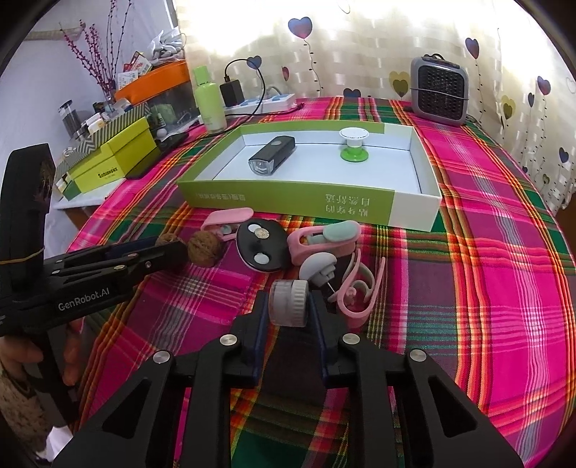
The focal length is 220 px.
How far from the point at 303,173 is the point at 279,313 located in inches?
6.38

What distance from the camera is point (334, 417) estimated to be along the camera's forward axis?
8.6 centimetres

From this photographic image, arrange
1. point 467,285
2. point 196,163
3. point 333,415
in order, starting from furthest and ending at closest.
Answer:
1. point 196,163
2. point 467,285
3. point 333,415

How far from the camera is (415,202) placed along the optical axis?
136 millimetres

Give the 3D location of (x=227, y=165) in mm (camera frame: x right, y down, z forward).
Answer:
(-79, -102, 277)

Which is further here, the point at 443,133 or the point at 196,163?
the point at 443,133

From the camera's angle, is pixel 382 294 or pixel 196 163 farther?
pixel 196 163

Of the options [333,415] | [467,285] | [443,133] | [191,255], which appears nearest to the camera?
[333,415]

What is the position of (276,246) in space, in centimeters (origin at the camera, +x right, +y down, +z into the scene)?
(-0.7, 0.3, 15.5)

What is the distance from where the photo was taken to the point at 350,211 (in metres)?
0.16

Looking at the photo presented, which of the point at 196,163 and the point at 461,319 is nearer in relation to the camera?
the point at 461,319

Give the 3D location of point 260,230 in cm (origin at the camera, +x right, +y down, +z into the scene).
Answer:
(-1.9, -0.8, 16.0)

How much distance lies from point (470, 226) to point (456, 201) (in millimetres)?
33

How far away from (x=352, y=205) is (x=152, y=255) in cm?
15.1

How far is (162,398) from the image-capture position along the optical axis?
4.6cm

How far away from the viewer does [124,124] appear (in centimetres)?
37.6

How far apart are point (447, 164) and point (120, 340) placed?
15.29 inches

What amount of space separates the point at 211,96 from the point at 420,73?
40.2 cm

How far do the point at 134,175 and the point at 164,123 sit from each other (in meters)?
0.29

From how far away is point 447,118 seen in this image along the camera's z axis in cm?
28.6

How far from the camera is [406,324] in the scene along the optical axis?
111 millimetres

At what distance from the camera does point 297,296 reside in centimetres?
11.3

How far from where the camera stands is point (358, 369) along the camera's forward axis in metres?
0.06
